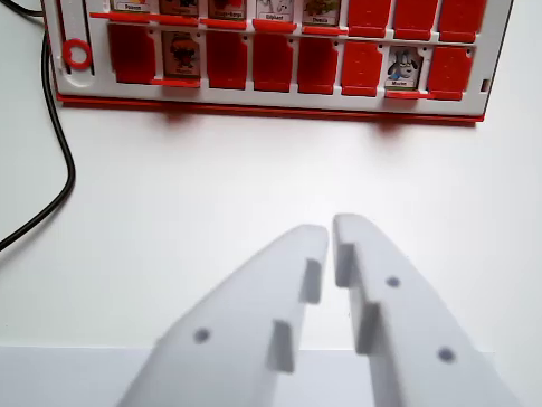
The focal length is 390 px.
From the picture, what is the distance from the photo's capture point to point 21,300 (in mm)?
231

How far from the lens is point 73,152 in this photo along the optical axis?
26.8 cm

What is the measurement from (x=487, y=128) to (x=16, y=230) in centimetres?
32.5

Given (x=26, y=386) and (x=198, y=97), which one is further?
(x=198, y=97)

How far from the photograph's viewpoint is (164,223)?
0.821ft

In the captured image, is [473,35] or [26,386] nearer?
[26,386]

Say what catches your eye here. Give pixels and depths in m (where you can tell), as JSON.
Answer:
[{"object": "red flip-card game board", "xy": [263, 101], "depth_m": 0.275}, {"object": "black cable", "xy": [70, 172]}]

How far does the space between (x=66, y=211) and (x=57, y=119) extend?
67 millimetres

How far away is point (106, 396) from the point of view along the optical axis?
21.1cm

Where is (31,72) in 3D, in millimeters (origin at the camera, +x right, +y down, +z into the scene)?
(-175, -97, 291)

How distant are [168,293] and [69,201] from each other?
0.292 ft

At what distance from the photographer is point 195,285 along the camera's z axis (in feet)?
0.773

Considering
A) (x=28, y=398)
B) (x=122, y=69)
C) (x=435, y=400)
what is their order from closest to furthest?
(x=435, y=400) → (x=28, y=398) → (x=122, y=69)

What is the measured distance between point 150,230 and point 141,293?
1.52 inches

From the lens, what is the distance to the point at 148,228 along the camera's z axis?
0.249 metres

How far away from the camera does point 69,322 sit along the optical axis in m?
0.227

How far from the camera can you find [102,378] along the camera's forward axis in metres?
0.215

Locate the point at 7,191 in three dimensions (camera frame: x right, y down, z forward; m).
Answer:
(-0.167, -0.008, 0.255)
